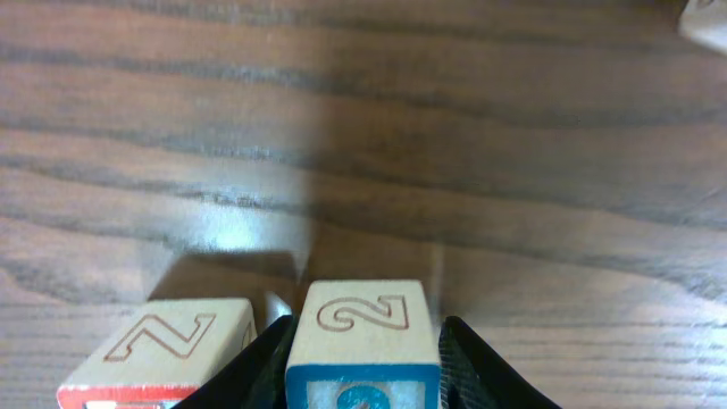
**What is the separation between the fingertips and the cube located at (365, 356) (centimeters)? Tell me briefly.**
The straight-line distance between the gripper tips and the cube located at (365, 356) is 2.3 cm.

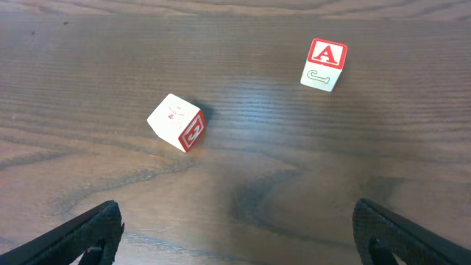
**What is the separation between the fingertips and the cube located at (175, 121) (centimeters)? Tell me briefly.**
The straight-line distance between the gripper tips and the cube located at (175, 121) is 10.3 cm.

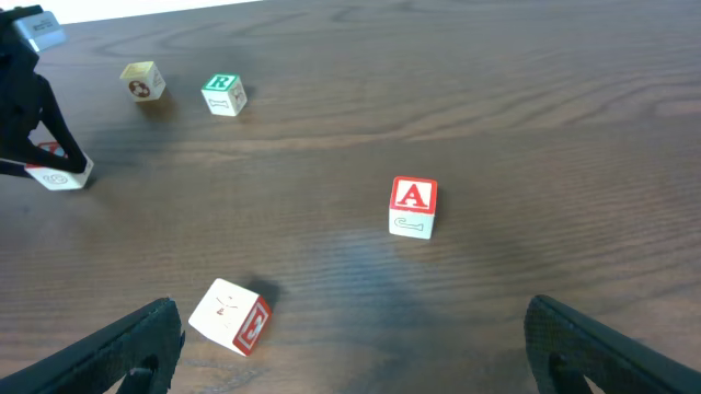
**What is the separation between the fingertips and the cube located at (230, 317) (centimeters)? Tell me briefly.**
The straight-line distance between the gripper tips and the cube located at (230, 317) is 12.6 cm.

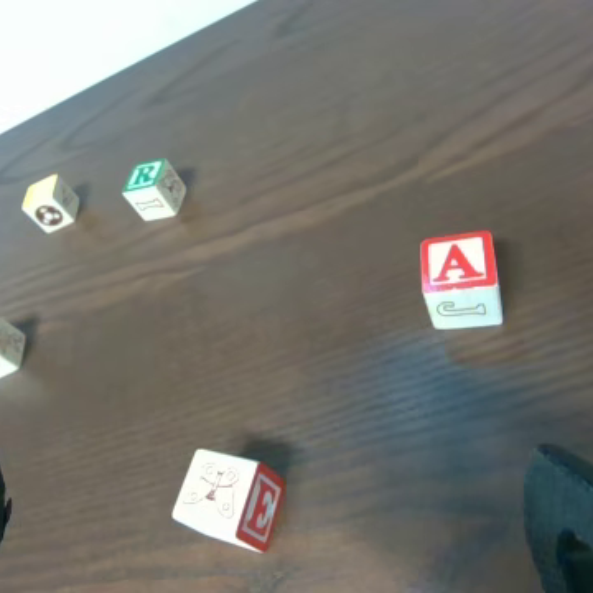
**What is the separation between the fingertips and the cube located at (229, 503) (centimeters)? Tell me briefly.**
The straight-line distance between the gripper tips and the cube located at (229, 503) is 12.1 cm.

